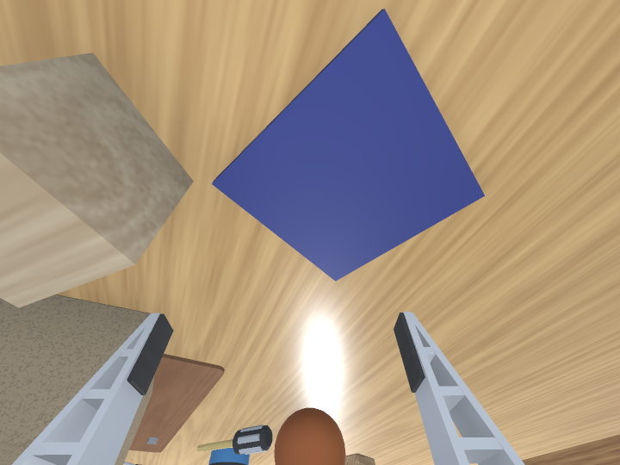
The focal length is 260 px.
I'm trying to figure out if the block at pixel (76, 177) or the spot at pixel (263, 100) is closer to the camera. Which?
block at pixel (76, 177)
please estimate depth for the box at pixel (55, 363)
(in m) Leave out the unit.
0.123
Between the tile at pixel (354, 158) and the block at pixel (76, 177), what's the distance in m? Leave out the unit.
0.082
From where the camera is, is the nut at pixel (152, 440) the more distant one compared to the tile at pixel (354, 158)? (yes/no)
yes
